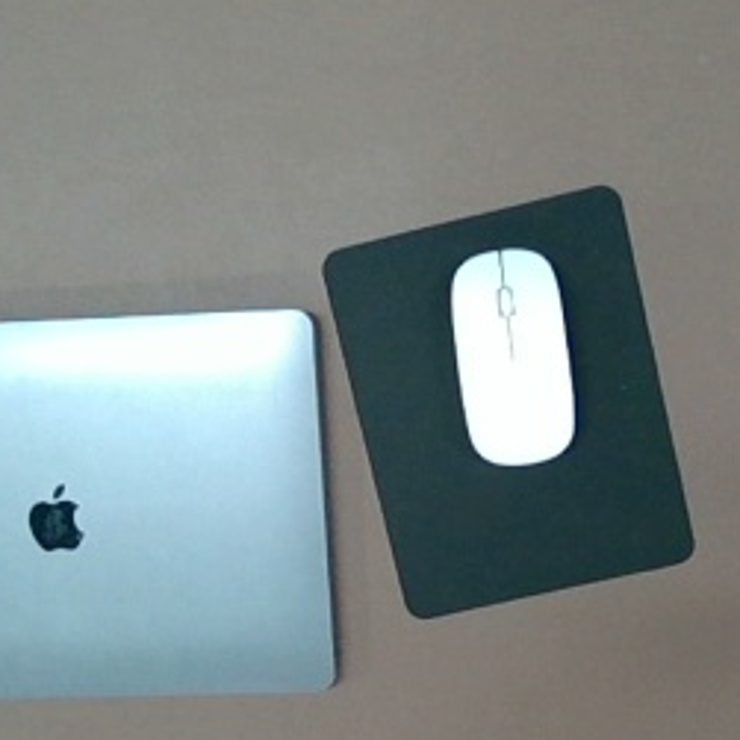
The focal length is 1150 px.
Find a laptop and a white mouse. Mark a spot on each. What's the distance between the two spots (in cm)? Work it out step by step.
Laptop: at (39, 505), depth ≈ 63.2 cm
White mouse: at (502, 299), depth ≈ 59.5 cm
Gap across the image ≈ 27.8 cm
Depth gap = 63.2 - 59.5 = 3.7 cm
Distance = √(gap across the image² + depth gap²) = √(27.8² + 3.7²) = 28.0 cm
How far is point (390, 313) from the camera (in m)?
0.619
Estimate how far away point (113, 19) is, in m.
0.600
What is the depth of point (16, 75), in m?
0.606
